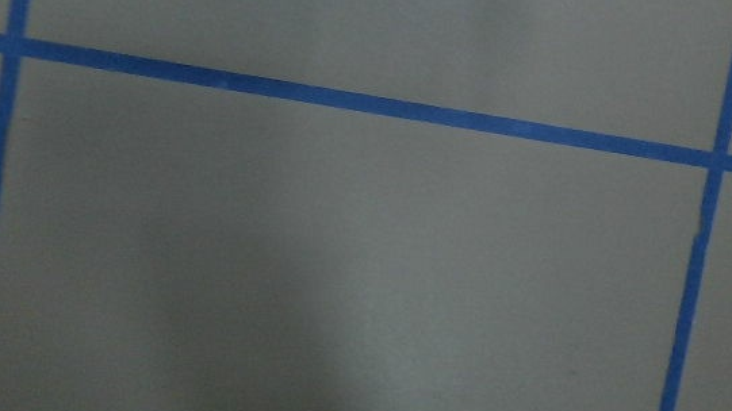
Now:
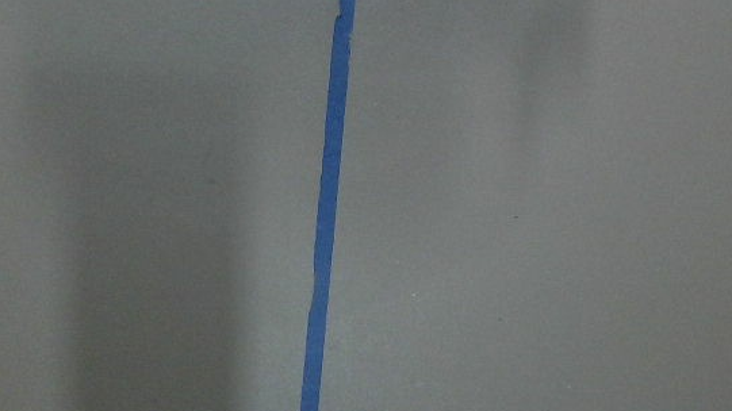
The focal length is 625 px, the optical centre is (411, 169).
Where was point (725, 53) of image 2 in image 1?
out of view
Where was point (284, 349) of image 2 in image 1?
out of view
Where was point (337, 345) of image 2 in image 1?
out of view
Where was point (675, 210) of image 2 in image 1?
out of view
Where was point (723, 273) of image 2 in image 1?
out of view
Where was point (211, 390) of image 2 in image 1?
out of view
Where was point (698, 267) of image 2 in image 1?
out of view
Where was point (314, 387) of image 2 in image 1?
out of view
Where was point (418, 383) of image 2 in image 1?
out of view
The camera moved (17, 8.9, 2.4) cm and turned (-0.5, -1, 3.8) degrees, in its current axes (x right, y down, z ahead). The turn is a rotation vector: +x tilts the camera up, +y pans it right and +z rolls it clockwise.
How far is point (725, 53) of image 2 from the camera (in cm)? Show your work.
Match in image 1: out of view, so can't triangulate
Depth ≈ 35.0 cm
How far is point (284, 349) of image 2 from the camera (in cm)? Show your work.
Match in image 1: out of view, so can't triangulate
Depth ≈ 34.6 cm
